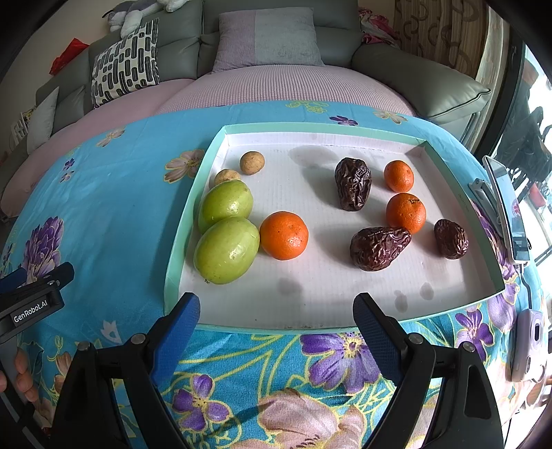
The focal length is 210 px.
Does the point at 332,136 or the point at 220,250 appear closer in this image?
the point at 220,250

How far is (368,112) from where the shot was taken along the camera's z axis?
0.332 m

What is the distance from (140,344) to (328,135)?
277 millimetres

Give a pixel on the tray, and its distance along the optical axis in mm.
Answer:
(182, 238), 151 mm

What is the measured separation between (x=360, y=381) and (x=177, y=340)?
11.5 cm

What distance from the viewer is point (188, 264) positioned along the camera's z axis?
0.155 m

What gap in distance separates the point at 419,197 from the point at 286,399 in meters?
0.237

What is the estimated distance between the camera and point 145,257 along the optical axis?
6.58 inches

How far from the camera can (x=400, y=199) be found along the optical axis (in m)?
0.157

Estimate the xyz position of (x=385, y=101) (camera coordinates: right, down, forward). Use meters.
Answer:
(0.282, -0.346, 0.402)

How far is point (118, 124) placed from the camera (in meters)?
0.418

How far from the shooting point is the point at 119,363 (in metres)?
0.050

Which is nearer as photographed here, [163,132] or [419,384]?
[419,384]

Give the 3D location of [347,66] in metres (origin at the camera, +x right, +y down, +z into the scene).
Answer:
(0.326, -0.761, 0.674)

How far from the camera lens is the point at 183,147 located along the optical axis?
0.897ft

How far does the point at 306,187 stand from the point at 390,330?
16.2 centimetres

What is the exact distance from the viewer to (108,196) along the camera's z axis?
0.222m

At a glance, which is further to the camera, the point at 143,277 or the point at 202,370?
the point at 143,277
